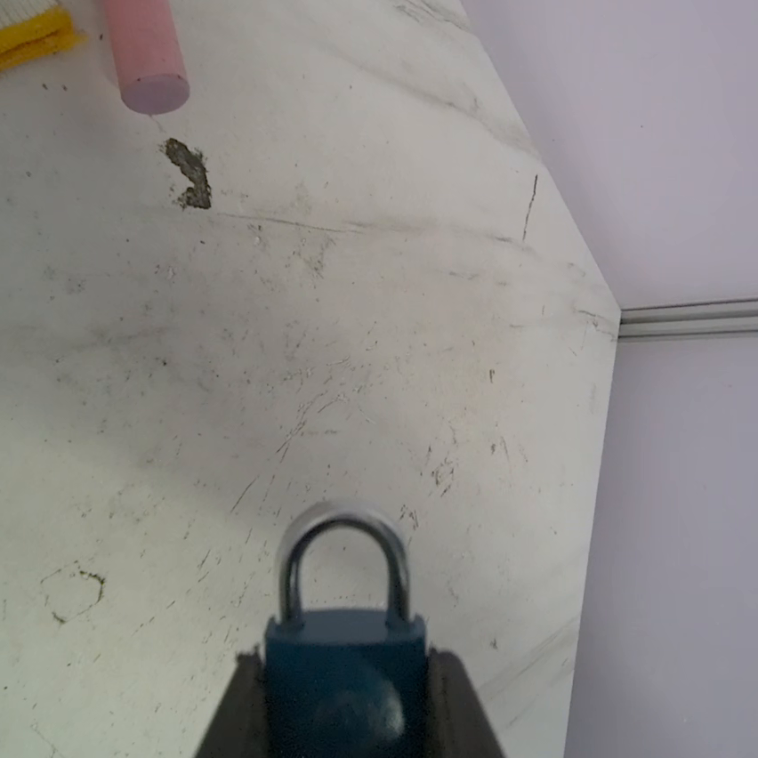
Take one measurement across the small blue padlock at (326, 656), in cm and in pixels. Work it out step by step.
Physical size ≈ 2.4 cm
Edge pixels: (264, 656), (426, 656)
Size in pixels = 426 - 264 = 162 px
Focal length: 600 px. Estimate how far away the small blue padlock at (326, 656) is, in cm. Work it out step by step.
Depth = focal length * physical size / size in pixels = 600 * 2.4 / 162 = 8.9 cm
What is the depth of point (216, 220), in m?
0.284
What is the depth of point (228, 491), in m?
0.284
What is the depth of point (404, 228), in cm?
40.2
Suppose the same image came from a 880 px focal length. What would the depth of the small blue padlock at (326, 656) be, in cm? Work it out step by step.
Depth = focal length * physical size / size in pixels = 880 * 2.4 / 162 = 13.0 cm
